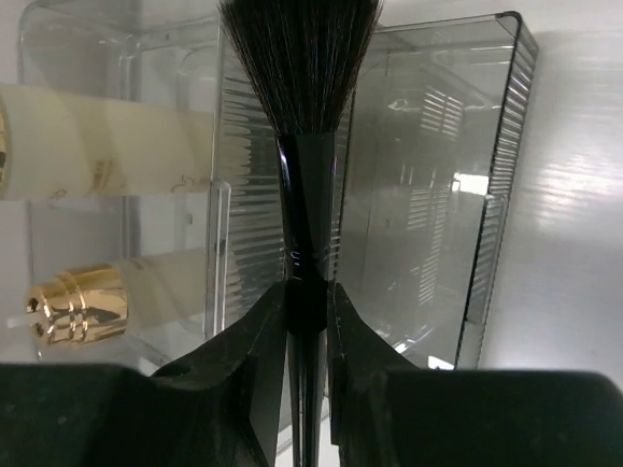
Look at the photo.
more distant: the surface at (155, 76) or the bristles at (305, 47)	the surface at (155, 76)
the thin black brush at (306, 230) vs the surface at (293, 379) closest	the thin black brush at (306, 230)
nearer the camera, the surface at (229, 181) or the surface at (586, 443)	the surface at (586, 443)
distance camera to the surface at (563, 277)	24 cm
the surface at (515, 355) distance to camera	26 cm
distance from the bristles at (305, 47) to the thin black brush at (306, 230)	5 cm
